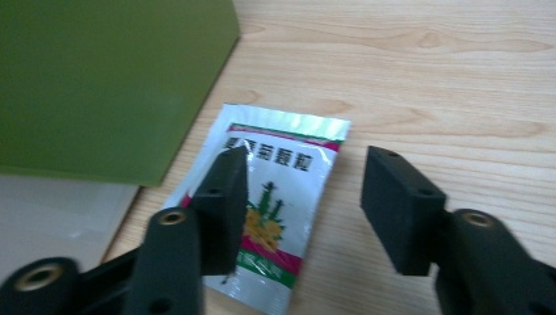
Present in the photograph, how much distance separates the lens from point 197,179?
5.19 inches

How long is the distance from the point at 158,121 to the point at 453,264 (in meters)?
0.119

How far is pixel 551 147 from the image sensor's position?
0.120 metres

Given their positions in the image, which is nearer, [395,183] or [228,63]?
[395,183]

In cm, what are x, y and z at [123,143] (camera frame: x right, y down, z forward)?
(-6.0, -0.5, 11.1)

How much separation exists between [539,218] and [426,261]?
67mm

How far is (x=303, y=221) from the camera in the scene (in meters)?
0.109

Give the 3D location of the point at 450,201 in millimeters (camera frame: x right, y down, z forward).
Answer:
(69, 18, 113)

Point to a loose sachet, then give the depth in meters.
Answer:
(272, 197), 0.117 meters

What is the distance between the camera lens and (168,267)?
2.05 inches

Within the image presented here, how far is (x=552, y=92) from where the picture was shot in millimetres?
135

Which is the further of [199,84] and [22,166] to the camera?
[199,84]

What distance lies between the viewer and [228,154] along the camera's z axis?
0.093 metres

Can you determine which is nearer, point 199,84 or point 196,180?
point 196,180

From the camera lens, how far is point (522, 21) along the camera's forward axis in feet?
0.540

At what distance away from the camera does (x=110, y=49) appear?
9.8 centimetres

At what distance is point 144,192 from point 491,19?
219 mm

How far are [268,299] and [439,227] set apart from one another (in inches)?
2.49
